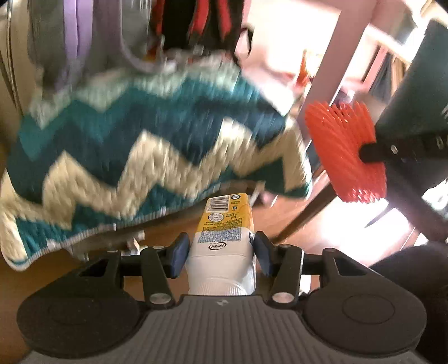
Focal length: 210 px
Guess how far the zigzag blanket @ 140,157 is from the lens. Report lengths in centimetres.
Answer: approx. 30.4 centimetres
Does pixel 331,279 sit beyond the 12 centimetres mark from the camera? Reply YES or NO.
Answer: NO
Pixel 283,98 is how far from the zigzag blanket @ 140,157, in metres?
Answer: approx. 0.571 metres
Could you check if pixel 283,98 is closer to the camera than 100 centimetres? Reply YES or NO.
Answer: YES
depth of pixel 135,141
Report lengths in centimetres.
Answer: approx. 31.3 centimetres
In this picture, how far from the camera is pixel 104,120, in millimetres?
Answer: approx. 335 millimetres
